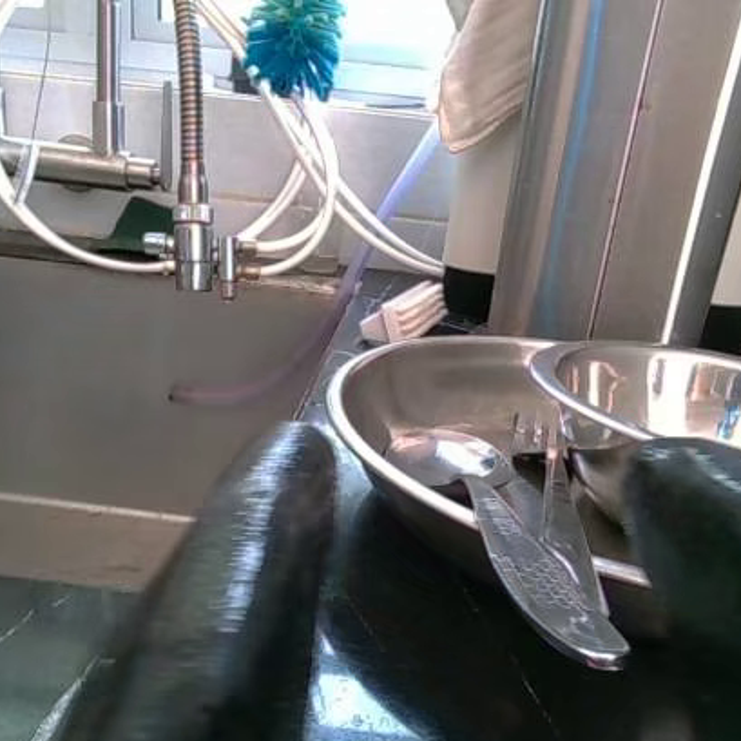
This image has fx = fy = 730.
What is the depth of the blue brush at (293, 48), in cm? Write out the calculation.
True size ≈ 5.4 cm
Endpoints: (247, 46), (338, 50)
Apparent size = √((338 − 247)² + (50 − 46)²) = 91 px
Distance from the camera = focal length × true size ÷ apparent size = 730 × 5.4 ÷ 91 = 43.3 cm
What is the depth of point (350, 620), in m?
0.170
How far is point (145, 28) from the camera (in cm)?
55.7
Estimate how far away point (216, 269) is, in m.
0.457
